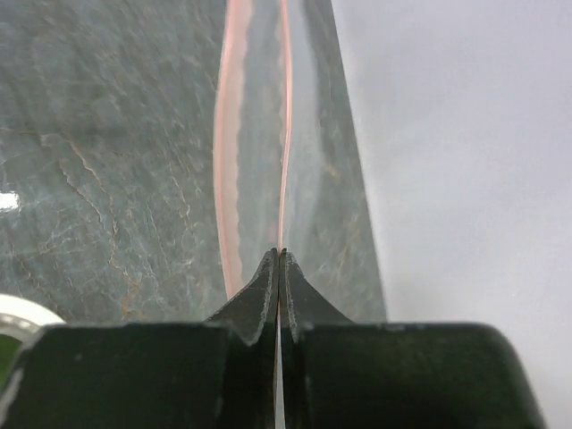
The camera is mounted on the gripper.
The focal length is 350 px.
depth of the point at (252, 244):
18.7 inches
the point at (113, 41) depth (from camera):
15.4 inches
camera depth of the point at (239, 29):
20.0 inches
